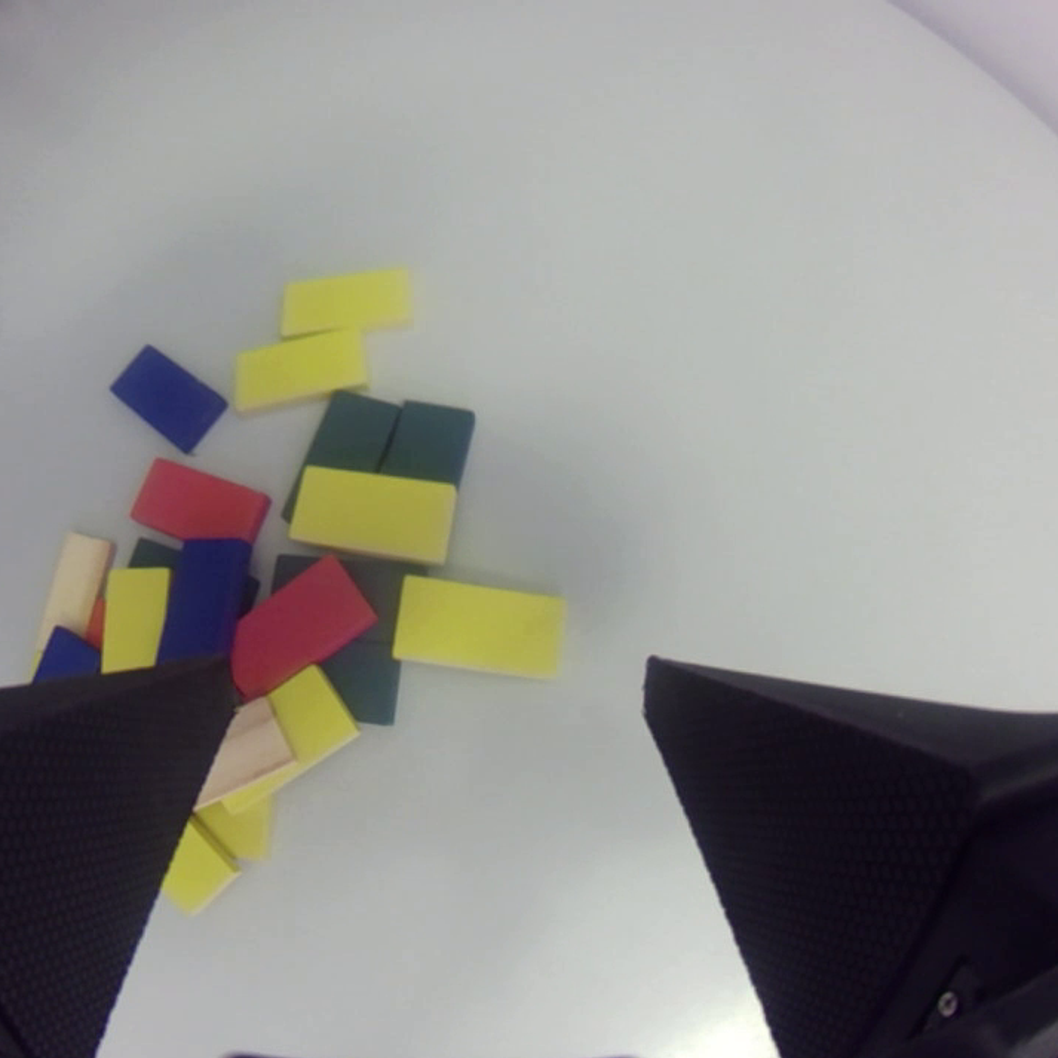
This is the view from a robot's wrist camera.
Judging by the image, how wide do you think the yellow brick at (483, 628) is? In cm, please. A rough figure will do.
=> approx. 2cm
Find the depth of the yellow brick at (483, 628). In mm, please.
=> approx. 168mm
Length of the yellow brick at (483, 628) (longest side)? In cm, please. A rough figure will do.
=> approx. 4cm
